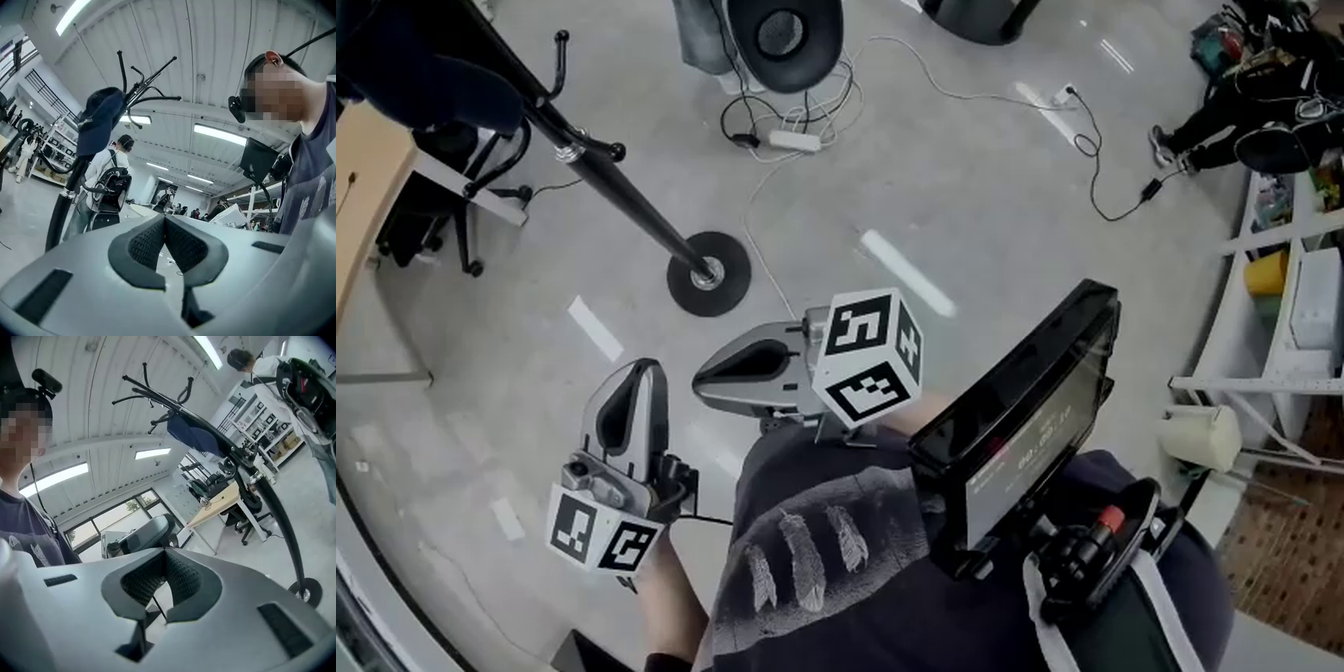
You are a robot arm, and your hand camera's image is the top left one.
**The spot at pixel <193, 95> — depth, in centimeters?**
The camera is 158.0 cm from the spot at pixel <193, 95>.

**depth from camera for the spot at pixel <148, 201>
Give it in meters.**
The depth is 5.085 m.

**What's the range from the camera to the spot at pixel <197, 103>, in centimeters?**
About 168.6 cm.

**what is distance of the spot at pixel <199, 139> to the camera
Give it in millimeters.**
About 2664 mm from the camera.

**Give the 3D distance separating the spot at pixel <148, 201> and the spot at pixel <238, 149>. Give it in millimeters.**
Somewhere around 4578 mm.

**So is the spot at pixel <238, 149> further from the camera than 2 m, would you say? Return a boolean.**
True

